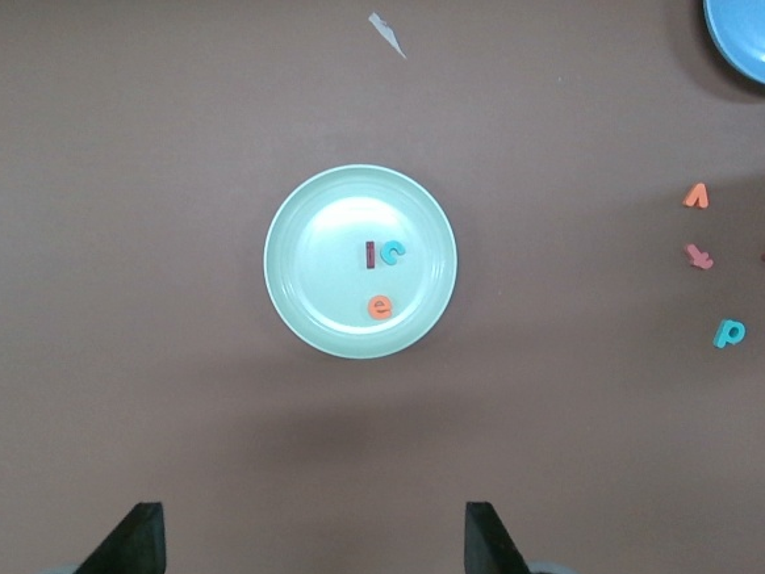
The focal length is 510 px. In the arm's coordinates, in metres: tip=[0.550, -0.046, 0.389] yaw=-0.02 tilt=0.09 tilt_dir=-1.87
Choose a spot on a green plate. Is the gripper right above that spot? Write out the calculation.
Green plate: at (306, 309)
Going straight down, the gripper lands at: (348, 314)
Error right in the picture ~ -0.043 m
Error up in the picture ~ 0.007 m
Picture right, in the arm's axes = (cos(yaw), sin(yaw)) = (cos(-0.02), sin(-0.02)) = (1.000, -0.020)
Picture up, in the arm's axes = (-sin(yaw), cos(yaw)) = (0.020, 1.000)
Move = error right * picture right + error up * picture up = -0.043 * (1.000, -0.020) + 0.007 * (0.020, 1.000) = (-0.043, 0.008) m
New position = tip + move = (0.550, -0.046) + (-0.043, 0.008) = (0.507, -0.038) m
Distance to move = sqrt((-0.043)**2 + 0.008**2) = 0.044 m
Lined up (within 0.02 m)? 0.044 >= 0.02, so no
